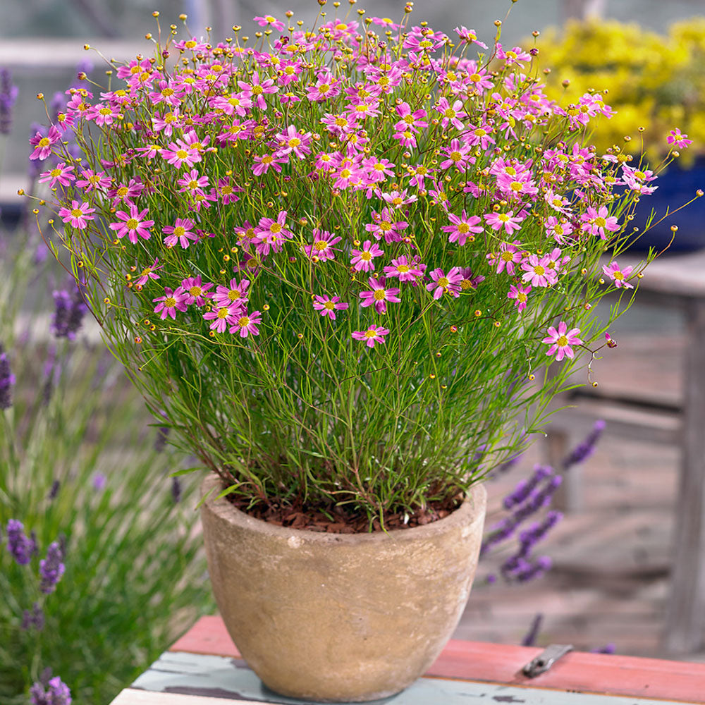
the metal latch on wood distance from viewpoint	104.1 cm.
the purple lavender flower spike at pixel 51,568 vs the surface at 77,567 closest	The purple lavender flower spike at pixel 51,568.
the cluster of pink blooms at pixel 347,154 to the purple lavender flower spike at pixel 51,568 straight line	48.8 cm.
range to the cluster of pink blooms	84.3 cm.
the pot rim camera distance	91.9 cm.
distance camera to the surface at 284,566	92.3 cm.
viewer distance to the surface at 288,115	88.9 cm.
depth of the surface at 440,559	93.3 cm.
